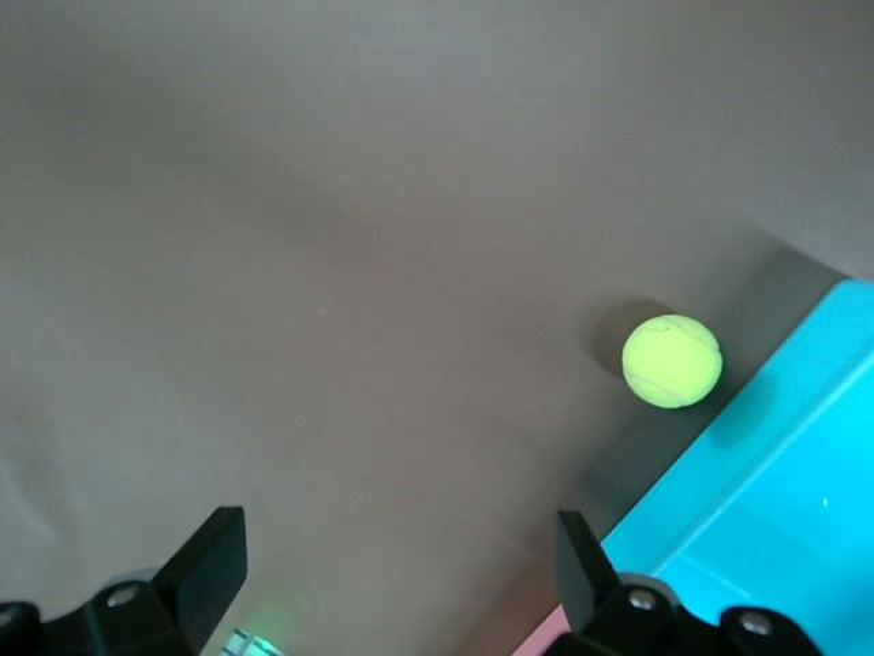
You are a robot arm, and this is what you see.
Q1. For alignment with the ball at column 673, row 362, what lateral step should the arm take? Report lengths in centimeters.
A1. Right by 17.5 cm.

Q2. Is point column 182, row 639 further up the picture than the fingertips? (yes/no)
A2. No.

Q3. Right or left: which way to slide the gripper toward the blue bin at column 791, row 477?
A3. Right.

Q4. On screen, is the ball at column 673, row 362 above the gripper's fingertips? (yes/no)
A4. Yes.

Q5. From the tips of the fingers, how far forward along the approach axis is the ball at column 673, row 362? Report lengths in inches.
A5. 8.0 in.

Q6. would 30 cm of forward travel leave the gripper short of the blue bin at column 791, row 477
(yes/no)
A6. No.

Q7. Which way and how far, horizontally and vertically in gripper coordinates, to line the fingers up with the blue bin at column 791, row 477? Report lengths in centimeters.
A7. Right by 29.7 cm, down by 8.9 cm.

